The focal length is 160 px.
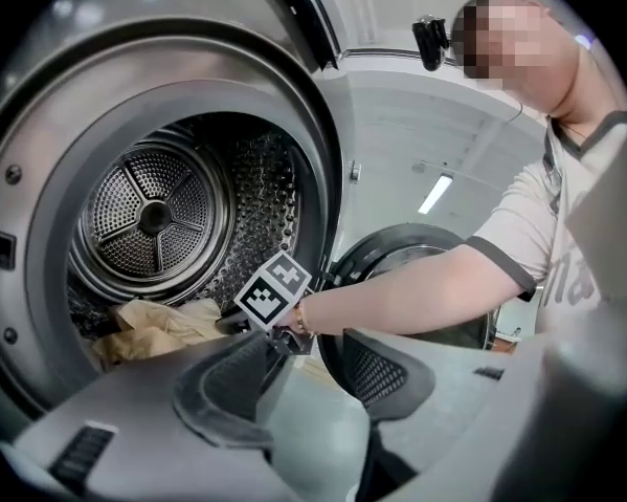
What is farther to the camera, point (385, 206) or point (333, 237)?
point (385, 206)

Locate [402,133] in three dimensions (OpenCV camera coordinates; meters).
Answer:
(1.223, -1.597, 1.718)

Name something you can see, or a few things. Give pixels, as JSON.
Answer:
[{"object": "cloth", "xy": [156, 328]}]

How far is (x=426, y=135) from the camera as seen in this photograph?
1.574 m

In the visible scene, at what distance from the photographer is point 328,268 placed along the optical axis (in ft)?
1.297

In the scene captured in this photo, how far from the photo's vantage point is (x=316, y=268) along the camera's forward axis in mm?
380

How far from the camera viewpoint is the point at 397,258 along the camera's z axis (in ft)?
1.070

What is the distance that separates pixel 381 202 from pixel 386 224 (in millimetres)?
1249

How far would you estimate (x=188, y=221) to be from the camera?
458 mm

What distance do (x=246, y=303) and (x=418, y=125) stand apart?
2545 mm

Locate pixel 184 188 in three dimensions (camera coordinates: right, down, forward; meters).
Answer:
(-0.421, -0.211, 0.409)

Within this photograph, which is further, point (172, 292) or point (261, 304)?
point (172, 292)

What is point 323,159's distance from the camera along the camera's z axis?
224 millimetres

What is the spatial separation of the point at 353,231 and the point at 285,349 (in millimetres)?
6133

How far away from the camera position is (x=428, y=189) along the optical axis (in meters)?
2.520

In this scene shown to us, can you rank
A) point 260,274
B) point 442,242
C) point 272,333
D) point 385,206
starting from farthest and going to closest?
point 385,206 > point 442,242 > point 272,333 > point 260,274

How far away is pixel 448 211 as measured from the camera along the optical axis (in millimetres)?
2799

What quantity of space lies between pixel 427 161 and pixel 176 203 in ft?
9.753
